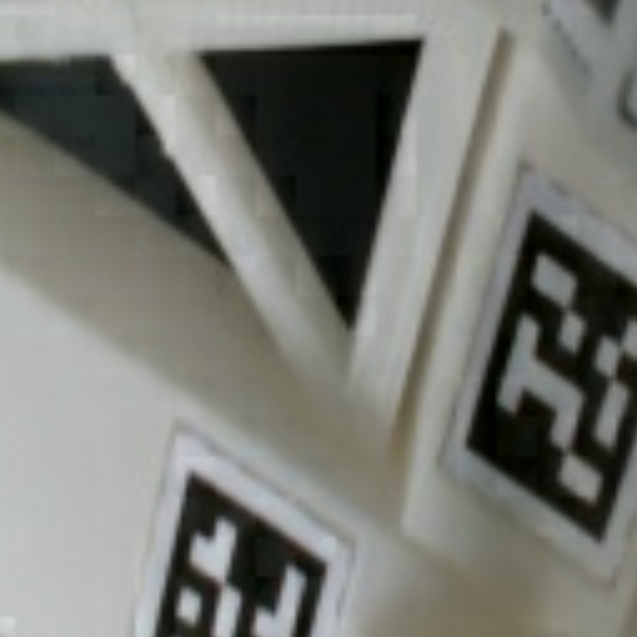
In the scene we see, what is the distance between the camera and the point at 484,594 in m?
0.095

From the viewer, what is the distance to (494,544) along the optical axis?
0.094 metres

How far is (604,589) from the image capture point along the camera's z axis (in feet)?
0.308

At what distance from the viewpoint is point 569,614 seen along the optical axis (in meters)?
0.094

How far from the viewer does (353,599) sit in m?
0.097

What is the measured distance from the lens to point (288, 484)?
0.096 meters
